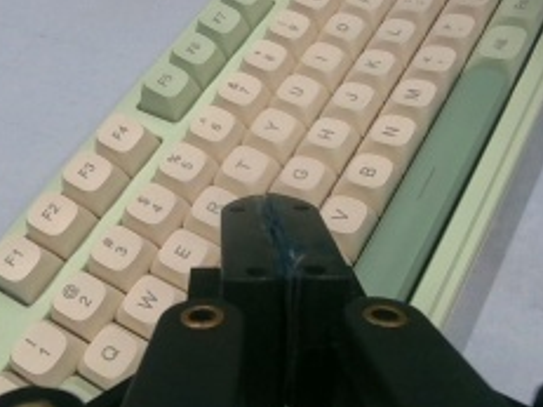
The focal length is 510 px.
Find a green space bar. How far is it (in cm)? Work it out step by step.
Pixel: (414, 217)
Edge pixels: (411, 167), (461, 192)
Size in pixels = sqrt((461 - 411)^2 + (192 - 167)^2) = 56 px
Actual size: about 1.8 cm
Depth = focal length * actual size / size in pixels = 510 * 1.8 / 56 = 16.4 cm
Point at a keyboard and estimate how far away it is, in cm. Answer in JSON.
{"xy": [346, 99], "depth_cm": 18.0}
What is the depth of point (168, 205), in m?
0.166
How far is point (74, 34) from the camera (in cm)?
28.4
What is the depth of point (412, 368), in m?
0.062
